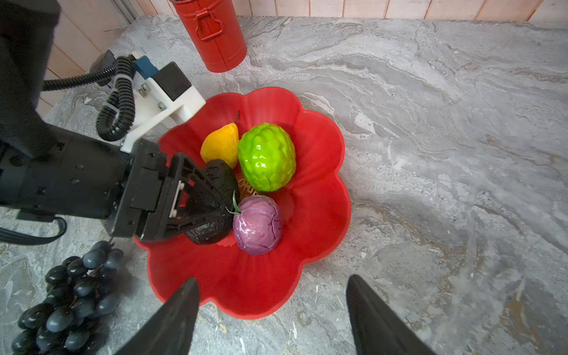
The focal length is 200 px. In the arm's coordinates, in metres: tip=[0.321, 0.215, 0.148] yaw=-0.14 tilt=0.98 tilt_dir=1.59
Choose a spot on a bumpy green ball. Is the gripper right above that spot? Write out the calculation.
Bumpy green ball: at (267, 152)
Spot straight below the gripper: (292, 287)
Gap right in the image ≈ -0.015 m
Gap up in the image ≈ 0.114 m
Image right, in the arm's axes = (cos(yaw), sin(yaw)) = (cos(-0.14), sin(-0.14)) = (0.990, -0.140)
Image up, in the arm's axes = (-sin(yaw), cos(yaw)) = (0.140, 0.990)
Move = gap right · image right + gap up · image up = -0.015 · (0.990, -0.140) + 0.114 · (0.140, 0.990) = (0.001, 0.115) m
New position = tip + move = (0.321, 0.215) + (0.001, 0.115) = (0.322, 0.330) m
Length of the move = √(0.001² + 0.115²) = 0.115 m
Lined up (within 0.02 m)? 0.115 ≥ 0.02, so no
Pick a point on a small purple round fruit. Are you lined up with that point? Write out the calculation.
Small purple round fruit: at (257, 226)
Spot straight below the gripper: (292, 287)
Gap right in the image ≈ -0.029 m
Gap up in the image ≈ 0.049 m
Image right, in the arm's axes = (cos(yaw), sin(yaw)) = (cos(-0.14), sin(-0.14)) = (0.990, -0.140)
Image up, in the arm's axes = (-sin(yaw), cos(yaw)) = (0.140, 0.990)
Move = gap right · image right + gap up · image up = -0.029 · (0.990, -0.140) + 0.049 · (0.140, 0.990) = (-0.022, 0.053) m
New position = tip + move = (0.321, 0.215) + (-0.022, 0.053) = (0.299, 0.268) m
Length of the move = √((-0.022)² + 0.053²) = 0.057 m
Lined up (within 0.02 m)? 0.057 ≥ 0.02, so no
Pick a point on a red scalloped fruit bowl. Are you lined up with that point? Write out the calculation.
Red scalloped fruit bowl: at (249, 285)
Spot straight below the gripper: (292, 287)
Gap right in the image ≈ -0.045 m
Gap up in the image ≈ 0.003 m
Image right, in the arm's axes = (cos(yaw), sin(yaw)) = (cos(-0.14), sin(-0.14)) = (0.990, -0.140)
Image up, in the arm's axes = (-sin(yaw), cos(yaw)) = (0.140, 0.990)
Move = gap right · image right + gap up · image up = -0.045 · (0.990, -0.140) + 0.003 · (0.140, 0.990) = (-0.044, 0.009) m
New position = tip + move = (0.321, 0.215) + (-0.044, 0.009) = (0.277, 0.224) m
Length of the move = √((-0.044)² + 0.009²) = 0.045 m
Lined up (within 0.02 m)? 0.045 ≥ 0.02, so no
